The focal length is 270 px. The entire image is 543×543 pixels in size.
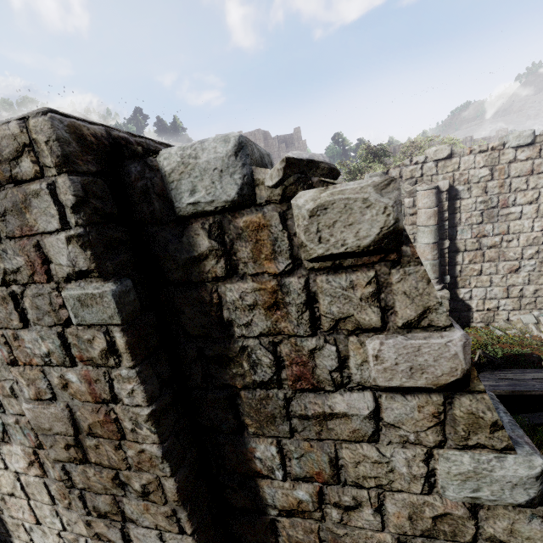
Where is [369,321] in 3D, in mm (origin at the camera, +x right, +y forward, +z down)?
(662, 1835, 335)

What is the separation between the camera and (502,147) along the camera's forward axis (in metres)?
8.88

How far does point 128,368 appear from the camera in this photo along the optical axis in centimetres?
193

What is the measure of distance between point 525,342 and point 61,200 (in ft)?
41.4

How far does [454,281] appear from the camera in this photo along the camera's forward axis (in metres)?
10.3

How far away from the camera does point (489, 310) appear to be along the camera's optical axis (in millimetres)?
10266

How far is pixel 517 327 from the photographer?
9.80 meters

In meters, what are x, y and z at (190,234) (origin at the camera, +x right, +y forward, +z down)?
(-0.59, 1.96, -0.27)

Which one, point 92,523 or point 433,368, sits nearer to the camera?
point 433,368

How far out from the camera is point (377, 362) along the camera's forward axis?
183 cm

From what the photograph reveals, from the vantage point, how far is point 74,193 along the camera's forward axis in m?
1.64

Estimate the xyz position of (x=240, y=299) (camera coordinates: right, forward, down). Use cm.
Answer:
(-23, 202, 20)

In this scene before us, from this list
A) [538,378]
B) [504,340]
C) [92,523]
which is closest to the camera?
[92,523]

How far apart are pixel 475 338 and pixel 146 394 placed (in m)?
11.5

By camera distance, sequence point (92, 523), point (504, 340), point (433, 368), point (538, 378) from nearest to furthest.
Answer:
point (433, 368) → point (92, 523) → point (538, 378) → point (504, 340)

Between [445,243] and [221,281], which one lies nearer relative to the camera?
[221,281]

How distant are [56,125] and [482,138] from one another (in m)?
64.2

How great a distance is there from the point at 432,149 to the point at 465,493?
10170 millimetres

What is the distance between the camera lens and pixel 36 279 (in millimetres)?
1895

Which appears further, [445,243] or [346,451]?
[445,243]

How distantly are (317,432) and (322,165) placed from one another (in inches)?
79.7

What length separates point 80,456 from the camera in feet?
7.76

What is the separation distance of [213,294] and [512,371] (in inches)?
346
